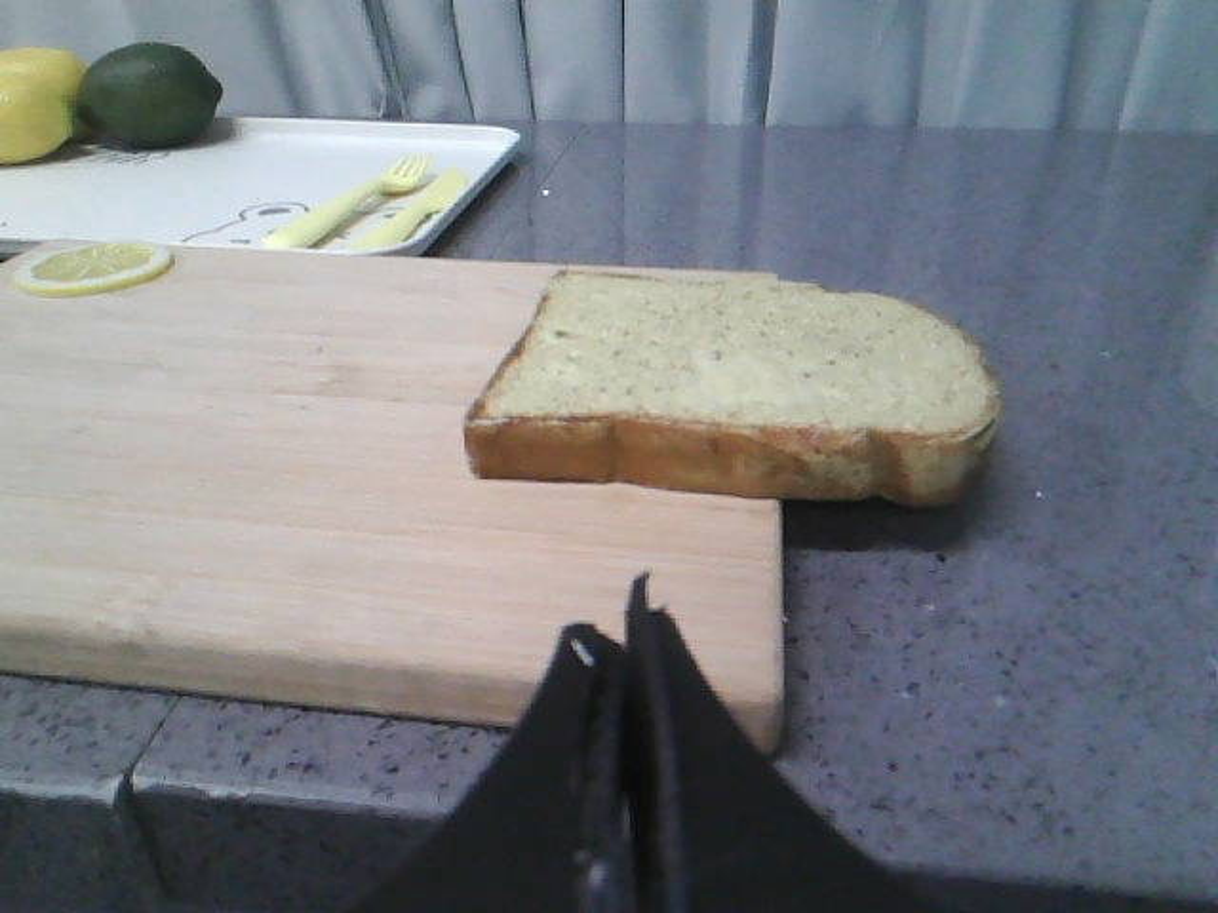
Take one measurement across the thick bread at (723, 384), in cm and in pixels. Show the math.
Real size: about 14.0 cm
Edge pixels: (499, 368), (1000, 405)
Size in the image = sqrt((1000 - 499)^2 + (405 - 368)^2) = 502 px
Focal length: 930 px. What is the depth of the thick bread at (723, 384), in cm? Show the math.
Distance from the camera = focal length * real size / size in the image = 930 * 14.0 / 502 = 25.9 cm
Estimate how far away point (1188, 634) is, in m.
0.224
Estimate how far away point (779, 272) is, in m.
0.445
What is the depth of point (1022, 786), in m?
0.186
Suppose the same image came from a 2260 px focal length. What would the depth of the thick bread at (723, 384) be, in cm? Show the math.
Distance from the camera = focal length * real size / size in the image = 2260 * 14.0 / 502 = 63.0 cm
